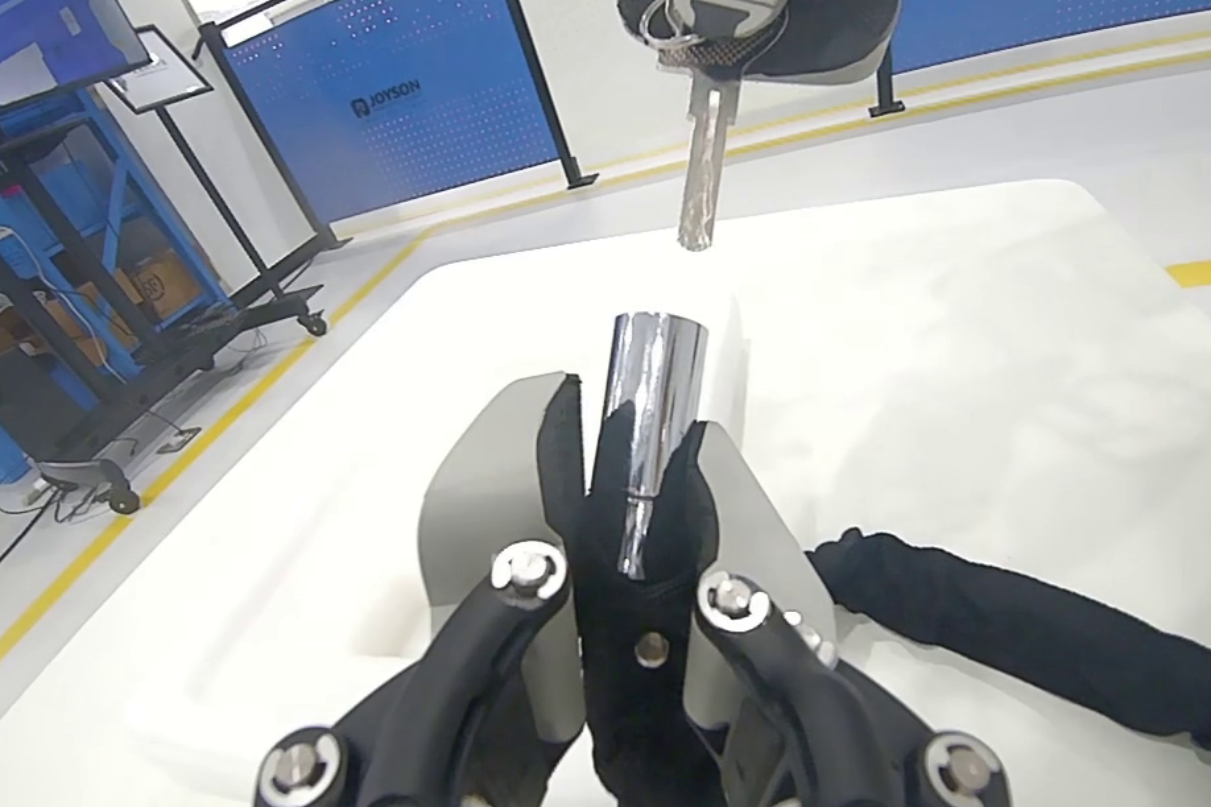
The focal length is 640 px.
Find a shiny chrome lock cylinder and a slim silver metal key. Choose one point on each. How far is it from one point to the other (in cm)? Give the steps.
Shiny chrome lock cylinder: pixel (652, 422), depth ~ 11.4 cm
Slim silver metal key: pixel (702, 168), depth ~ 13.7 cm
Difference in the image plane ~ 5.7 cm
Depth difference = 13.7 - 11.4 = 2.3 cm
Distance = sqrt(difference in the image plane**2 + depth difference**2) = sqrt(5.7**2 + 2.3**2) = 6.1 cm
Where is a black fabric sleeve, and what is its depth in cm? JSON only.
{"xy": [1149, 682], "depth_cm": 17.6}
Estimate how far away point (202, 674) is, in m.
0.236
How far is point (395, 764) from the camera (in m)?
0.069
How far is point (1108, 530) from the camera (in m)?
0.243
